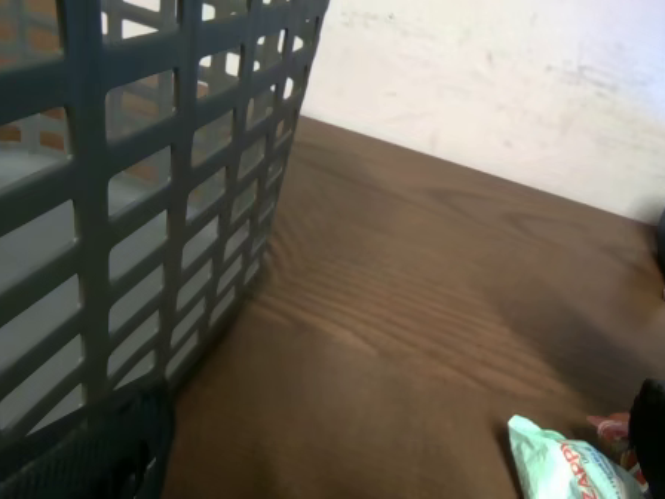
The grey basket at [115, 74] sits 3.7 inches from the gripper's fingertips.
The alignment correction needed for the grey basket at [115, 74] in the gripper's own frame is 2.5 inches to the left and 2.2 inches up.
